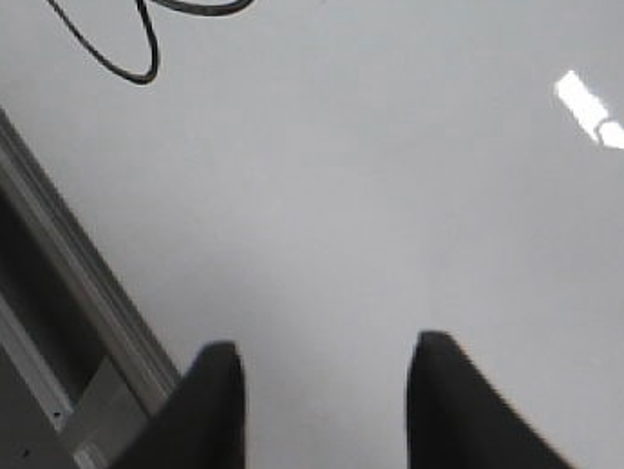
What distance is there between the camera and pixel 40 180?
35.5 cm

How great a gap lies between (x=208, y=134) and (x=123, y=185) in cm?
4.3

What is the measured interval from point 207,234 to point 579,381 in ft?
0.46

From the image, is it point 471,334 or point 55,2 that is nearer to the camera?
point 471,334

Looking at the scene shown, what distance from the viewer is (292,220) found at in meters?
0.31

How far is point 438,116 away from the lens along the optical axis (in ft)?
0.93

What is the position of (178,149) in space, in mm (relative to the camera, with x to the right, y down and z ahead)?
(-50, -32, 328)

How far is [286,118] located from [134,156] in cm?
6.6

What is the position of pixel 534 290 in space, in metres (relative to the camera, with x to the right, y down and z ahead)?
(0.071, 0.018, 0.282)

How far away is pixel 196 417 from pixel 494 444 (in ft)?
0.10

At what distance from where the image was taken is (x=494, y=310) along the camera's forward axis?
28.9 centimetres

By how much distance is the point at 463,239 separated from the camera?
0.29 meters

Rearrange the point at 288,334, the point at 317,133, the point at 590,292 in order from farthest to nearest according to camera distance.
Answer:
the point at 288,334, the point at 317,133, the point at 590,292

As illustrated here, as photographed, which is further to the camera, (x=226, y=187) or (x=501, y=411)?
(x=226, y=187)

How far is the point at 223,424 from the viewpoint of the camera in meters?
0.09

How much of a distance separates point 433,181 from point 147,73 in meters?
0.12

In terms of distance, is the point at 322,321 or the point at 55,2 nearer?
the point at 322,321

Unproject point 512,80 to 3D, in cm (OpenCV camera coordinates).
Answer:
(6.2, -4.8, 27.1)

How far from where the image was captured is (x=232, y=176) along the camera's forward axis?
12.61 inches

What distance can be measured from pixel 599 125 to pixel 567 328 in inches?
2.54

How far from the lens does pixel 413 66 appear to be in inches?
11.16

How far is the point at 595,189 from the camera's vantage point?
0.876 feet

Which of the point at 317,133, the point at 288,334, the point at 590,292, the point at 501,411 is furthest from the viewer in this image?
the point at 288,334
